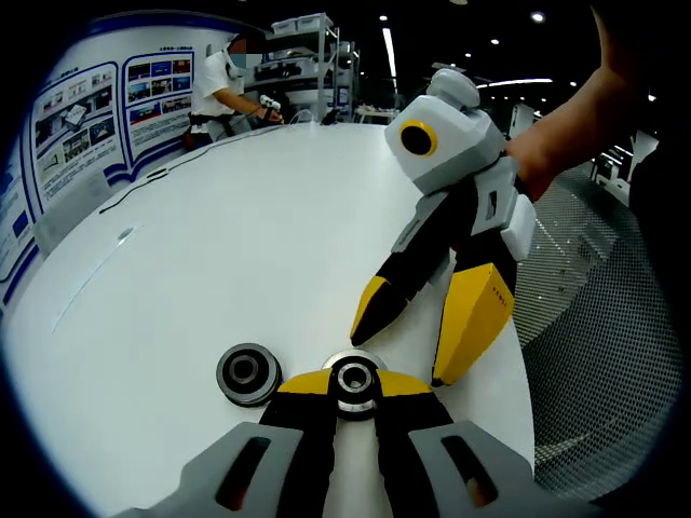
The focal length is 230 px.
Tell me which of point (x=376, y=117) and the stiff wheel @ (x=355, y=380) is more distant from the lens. Looks like point (x=376, y=117).
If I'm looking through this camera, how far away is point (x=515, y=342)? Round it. 6 inches or so.
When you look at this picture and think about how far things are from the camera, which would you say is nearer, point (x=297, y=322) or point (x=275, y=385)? Point (x=275, y=385) is closer.
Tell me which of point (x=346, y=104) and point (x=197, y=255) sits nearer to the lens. I'd say point (x=197, y=255).
